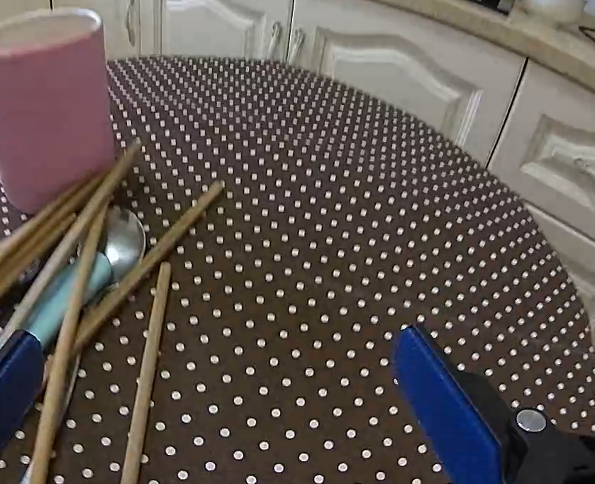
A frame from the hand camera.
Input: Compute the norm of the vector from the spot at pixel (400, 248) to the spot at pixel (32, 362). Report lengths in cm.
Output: 21.7 cm.
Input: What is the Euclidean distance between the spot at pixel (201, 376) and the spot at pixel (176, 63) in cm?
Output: 34.8 cm.
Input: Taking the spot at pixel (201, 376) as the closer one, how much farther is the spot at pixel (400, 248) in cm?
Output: 8.4 cm.
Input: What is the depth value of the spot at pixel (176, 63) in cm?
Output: 41.5 cm.
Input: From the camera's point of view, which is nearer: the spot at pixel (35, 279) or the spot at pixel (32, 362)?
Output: The spot at pixel (32, 362).
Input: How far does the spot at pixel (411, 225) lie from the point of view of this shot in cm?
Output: 28.3 cm.
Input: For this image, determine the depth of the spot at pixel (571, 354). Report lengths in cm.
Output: 22.1 cm.
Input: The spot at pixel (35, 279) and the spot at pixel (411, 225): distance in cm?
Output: 22.8 cm.
